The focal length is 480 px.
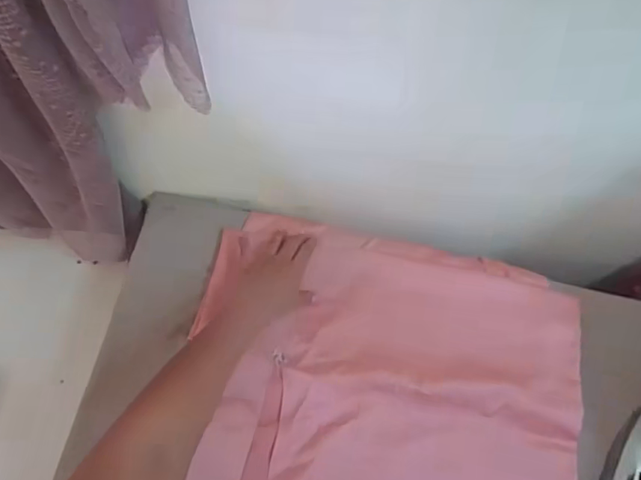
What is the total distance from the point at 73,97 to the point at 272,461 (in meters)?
0.42

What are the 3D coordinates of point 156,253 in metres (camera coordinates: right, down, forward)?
(-0.225, 0.021, 0.631)

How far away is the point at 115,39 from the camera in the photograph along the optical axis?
385mm

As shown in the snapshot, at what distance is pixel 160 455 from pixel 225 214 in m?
0.42

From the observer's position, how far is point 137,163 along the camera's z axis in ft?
2.20

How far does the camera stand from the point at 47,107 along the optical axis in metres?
0.45

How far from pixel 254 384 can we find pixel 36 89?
373 mm

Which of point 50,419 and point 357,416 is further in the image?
point 50,419

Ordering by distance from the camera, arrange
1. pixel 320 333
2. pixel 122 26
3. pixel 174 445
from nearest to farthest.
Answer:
1. pixel 174 445
2. pixel 122 26
3. pixel 320 333

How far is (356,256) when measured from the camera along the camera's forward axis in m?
0.66

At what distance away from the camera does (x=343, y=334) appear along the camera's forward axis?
0.59m

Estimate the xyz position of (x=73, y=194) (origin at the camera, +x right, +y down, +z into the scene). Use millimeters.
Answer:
(-319, -55, 600)

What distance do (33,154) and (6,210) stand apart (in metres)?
0.18

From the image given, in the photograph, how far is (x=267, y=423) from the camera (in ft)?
1.74

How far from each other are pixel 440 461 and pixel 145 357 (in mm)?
381

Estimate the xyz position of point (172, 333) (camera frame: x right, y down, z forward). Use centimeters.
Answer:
(-19.9, 12.7, 61.0)

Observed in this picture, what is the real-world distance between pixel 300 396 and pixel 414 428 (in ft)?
0.45

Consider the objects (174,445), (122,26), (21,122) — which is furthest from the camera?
(21,122)

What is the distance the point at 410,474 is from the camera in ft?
1.66

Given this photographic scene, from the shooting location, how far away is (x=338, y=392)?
1.819ft

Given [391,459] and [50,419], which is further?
[50,419]

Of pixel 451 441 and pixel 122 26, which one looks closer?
pixel 122 26

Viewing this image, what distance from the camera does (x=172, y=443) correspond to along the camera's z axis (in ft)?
1.05
